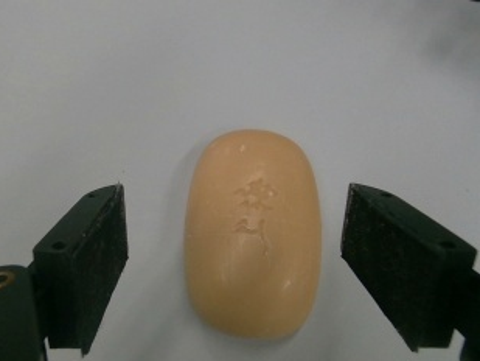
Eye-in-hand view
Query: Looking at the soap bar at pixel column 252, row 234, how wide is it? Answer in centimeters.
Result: roughly 5.6cm
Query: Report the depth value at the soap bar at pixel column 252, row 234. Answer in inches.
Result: roughly 5.2in
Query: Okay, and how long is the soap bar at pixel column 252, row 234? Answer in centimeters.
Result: roughly 8.8cm
